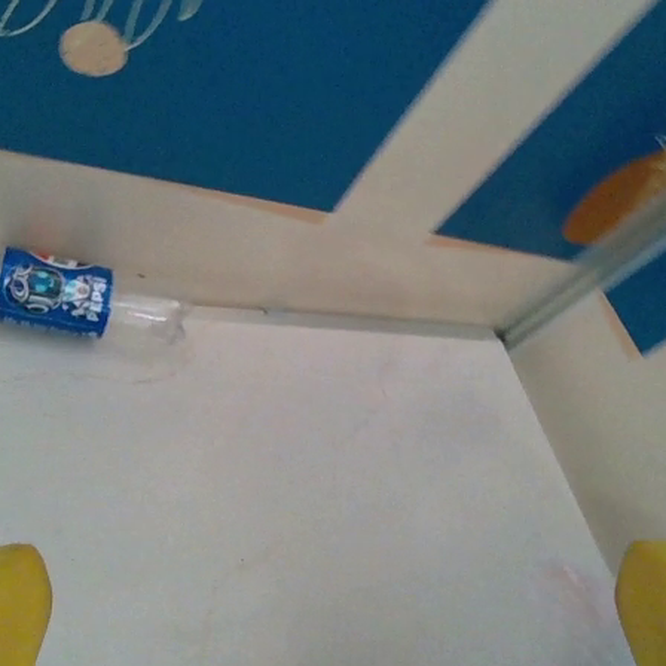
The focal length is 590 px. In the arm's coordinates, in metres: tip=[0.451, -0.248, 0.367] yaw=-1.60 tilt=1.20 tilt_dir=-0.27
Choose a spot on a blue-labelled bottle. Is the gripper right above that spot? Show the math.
Blue-labelled bottle: pixel (55, 290)
Where the gripper would land: below the picture
Gap right in the picture ≈ -0.067 m
Gap up in the picture ≈ 0.277 m
Picture right, in the arm's axes = (cos(yaw), sin(yaw)) = (cos(-1.60), sin(-1.60)) = (-0.029, -1.000)
Picture up, in the arm's axes = (-sin(yaw), cos(yaw)) = (1.000, -0.029)
Move = gap right × picture right + gap up × picture up = -0.067 × (-0.029, -1.000) + 0.277 × (1.000, -0.029) = (0.279, 0.059) m
Target = tip + move = (0.451, -0.248) + (0.279, 0.059) = (0.730, -0.189) m
Distance to move = √(0.279² + 0.059²) = 0.285 m
Lined up (within 0.02 m)? 0.285 ≥ 0.02, so no
